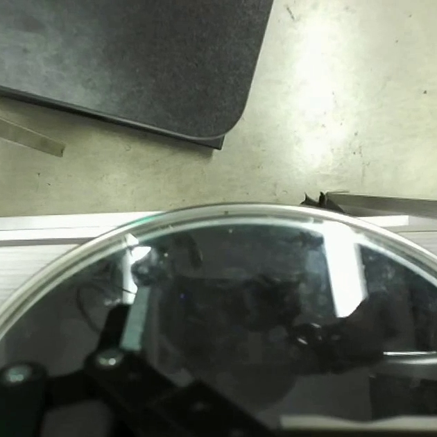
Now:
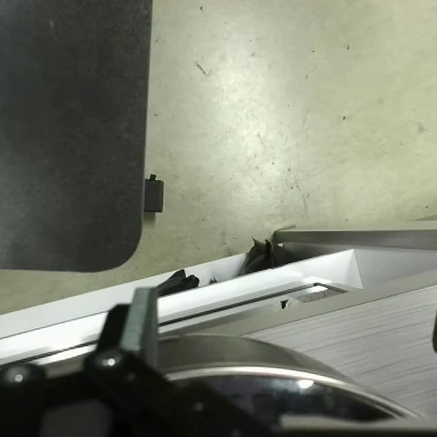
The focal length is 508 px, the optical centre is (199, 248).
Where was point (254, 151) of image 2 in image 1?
[324, 108]
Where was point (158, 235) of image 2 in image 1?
[211, 173]
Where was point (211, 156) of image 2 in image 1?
[281, 104]
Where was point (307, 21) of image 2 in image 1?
out of view
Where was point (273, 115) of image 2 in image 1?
[353, 75]
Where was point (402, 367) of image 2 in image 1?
out of view
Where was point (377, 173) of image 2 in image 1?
out of view
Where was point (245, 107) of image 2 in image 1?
[326, 60]
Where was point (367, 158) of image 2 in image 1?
out of view
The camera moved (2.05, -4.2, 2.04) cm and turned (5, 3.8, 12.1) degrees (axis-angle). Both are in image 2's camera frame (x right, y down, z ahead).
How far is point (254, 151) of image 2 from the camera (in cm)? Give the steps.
Same point in image 1: (324, 108)
Lens distortion: small
Without the rotation = (324, 108) rotated by (-5, -3.8, -12.1) degrees = (260, 137)
Shift in y = 137 - 151 = -14 px
Pixels from centre = 137 - 248 = -111 px
Depth = (focal length · move down - pixels from centre · move ahead) / shift = (508 · (-4.2) - (-111) · 2.04) / (-14) = (-2133.6 - (-226.44)) / (-14) = -1907.16 / (-14) = 136.2 cm
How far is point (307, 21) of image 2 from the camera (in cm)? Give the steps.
Same point in image 1: out of view, so can't triangulate
Depth ≈ 135.9 cm
